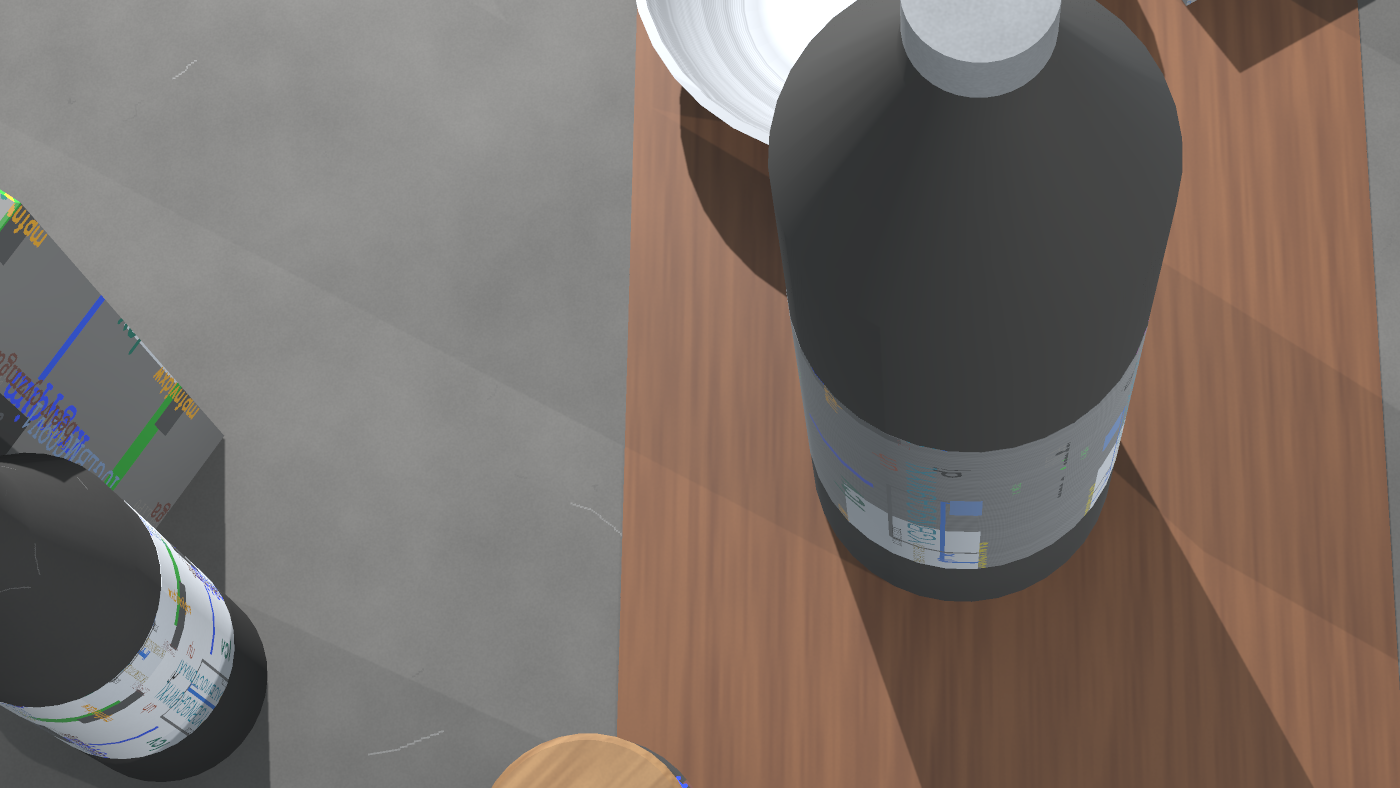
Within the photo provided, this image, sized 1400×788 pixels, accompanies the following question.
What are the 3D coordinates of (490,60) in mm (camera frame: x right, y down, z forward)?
(-66, -105, 843)

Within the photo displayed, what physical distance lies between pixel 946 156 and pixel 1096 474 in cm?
20.4

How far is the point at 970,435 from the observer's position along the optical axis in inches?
24.33

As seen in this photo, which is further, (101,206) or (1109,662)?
(101,206)

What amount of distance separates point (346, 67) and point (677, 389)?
0.152 metres

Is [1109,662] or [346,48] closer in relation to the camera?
[1109,662]

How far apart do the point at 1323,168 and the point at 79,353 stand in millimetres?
372

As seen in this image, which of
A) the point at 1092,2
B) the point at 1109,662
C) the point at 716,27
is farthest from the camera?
the point at 716,27

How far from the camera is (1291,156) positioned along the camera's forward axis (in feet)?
2.662

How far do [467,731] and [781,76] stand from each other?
0.730 ft

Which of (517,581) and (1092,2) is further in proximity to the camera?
(517,581)

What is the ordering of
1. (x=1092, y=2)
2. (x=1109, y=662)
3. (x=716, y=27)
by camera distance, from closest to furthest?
(x=1092, y=2) < (x=1109, y=662) < (x=716, y=27)

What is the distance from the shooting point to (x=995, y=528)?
70.0cm

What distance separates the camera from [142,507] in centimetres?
78.7

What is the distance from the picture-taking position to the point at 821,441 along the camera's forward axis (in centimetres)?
69.9

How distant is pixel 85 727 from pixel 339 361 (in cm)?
16.0

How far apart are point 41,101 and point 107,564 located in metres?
0.253

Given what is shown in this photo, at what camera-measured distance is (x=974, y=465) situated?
25.24 inches

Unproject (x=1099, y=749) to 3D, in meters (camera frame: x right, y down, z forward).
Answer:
(0.114, 0.101, 0.762)

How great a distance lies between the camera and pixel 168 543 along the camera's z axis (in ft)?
2.332

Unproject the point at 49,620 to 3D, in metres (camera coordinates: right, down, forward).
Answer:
(-0.154, 0.054, 0.636)

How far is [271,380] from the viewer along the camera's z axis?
0.817 meters

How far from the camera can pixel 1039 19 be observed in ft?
1.617
